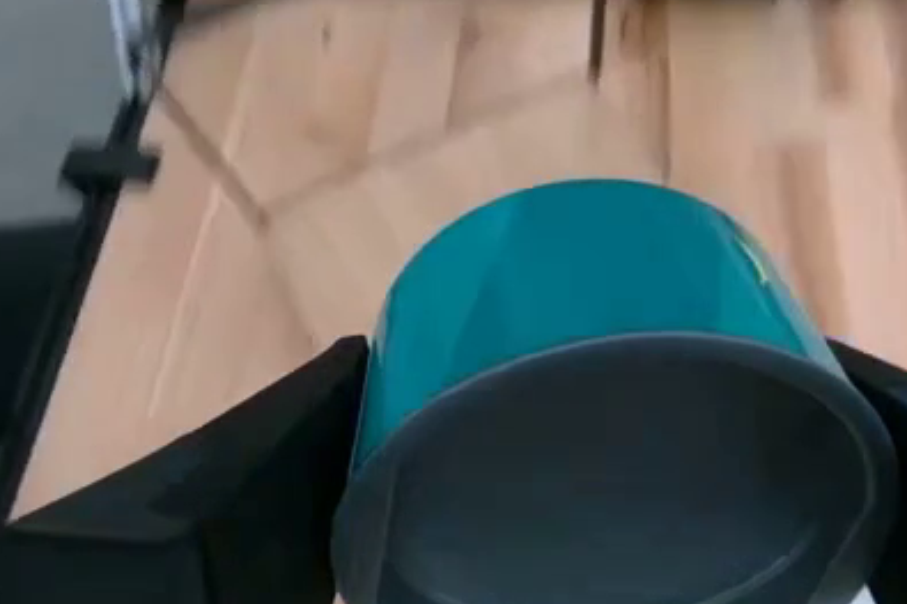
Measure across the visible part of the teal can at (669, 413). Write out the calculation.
Actual span ≈ 5.2 cm
Edge pixels: (365, 411), (877, 415)
Apparent span = √((877 − 365)² + (415 − 411)²) = 512 px
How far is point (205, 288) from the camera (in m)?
0.41
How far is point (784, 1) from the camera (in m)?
0.48
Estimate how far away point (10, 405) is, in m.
0.39
